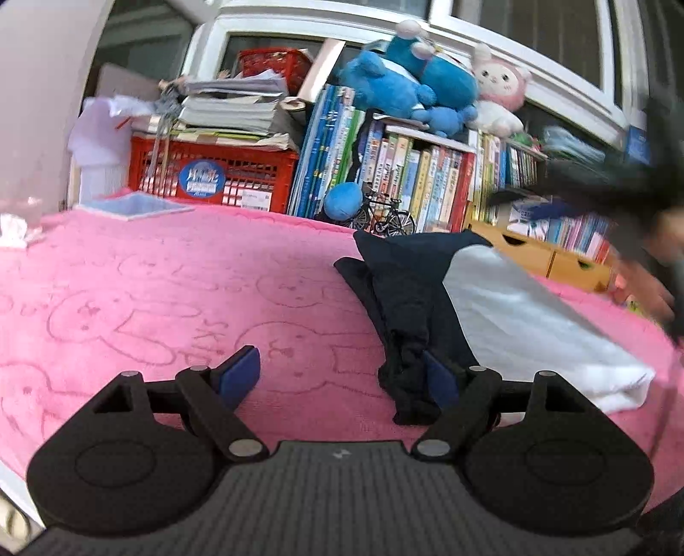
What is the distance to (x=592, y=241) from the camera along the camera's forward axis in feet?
2.157

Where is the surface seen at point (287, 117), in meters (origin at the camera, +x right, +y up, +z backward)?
(-0.101, 0.301, -0.543)

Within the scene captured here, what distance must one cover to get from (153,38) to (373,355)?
791mm

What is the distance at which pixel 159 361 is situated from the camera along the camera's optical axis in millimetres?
139

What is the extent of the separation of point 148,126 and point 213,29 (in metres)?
0.422

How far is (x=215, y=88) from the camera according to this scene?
1.640 ft

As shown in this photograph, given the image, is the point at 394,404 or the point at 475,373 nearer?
the point at 475,373

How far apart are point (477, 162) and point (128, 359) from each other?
725 mm

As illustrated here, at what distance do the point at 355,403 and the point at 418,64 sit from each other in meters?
0.675

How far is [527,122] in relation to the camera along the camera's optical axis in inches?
28.30

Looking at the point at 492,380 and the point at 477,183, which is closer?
the point at 492,380

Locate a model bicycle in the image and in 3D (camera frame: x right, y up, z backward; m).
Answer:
(385, 214), at (0.088, 0.129, -0.640)

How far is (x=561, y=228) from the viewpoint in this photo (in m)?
0.637

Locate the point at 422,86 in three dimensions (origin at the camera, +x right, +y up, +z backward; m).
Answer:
(0.169, 0.402, -0.571)

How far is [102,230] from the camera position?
0.313 metres

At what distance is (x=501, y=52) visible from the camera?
623 millimetres

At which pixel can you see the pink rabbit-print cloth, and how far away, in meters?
[171,291], 0.215 meters

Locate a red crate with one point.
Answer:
[214, 171]

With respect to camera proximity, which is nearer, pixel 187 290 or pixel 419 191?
pixel 187 290

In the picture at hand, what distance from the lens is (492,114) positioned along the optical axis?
2.026 ft
